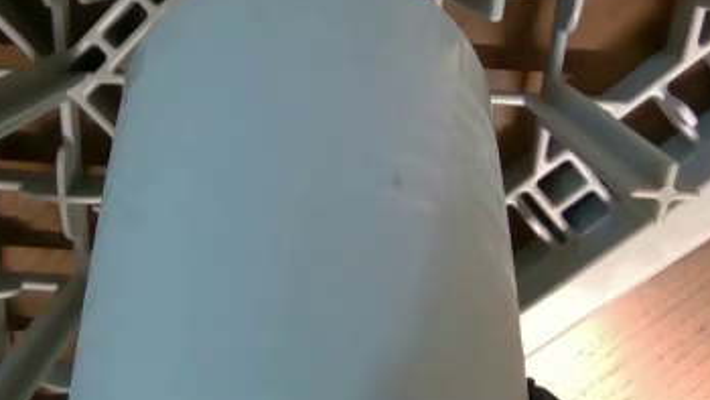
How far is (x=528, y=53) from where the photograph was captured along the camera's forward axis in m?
0.212

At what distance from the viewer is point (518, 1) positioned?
0.672 feet

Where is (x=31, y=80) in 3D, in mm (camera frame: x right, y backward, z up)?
(-86, -169, 32)

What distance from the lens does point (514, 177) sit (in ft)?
0.714

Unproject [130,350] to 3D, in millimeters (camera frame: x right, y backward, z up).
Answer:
(-26, -75, -17)

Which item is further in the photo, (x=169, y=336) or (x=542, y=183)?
(x=542, y=183)

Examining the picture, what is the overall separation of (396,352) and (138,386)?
2.9 cm

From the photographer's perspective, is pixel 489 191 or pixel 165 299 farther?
pixel 489 191

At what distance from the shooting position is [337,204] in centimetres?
8.0

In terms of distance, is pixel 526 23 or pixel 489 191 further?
pixel 526 23

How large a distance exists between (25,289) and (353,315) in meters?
0.190

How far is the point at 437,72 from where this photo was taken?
99mm

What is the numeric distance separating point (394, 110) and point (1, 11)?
15.6 cm

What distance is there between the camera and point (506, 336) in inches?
3.41

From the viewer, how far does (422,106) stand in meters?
0.093

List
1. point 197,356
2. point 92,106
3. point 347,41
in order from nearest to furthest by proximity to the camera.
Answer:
point 197,356 < point 347,41 < point 92,106

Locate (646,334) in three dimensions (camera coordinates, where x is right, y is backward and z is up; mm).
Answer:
(109, -256, -51)

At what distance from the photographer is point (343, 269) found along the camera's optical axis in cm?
7.6

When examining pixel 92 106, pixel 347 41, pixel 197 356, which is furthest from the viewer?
pixel 92 106

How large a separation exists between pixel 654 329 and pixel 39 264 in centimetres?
23.3

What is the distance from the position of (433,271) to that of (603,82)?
159mm

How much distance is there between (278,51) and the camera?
0.301 ft

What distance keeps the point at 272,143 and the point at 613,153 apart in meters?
0.095
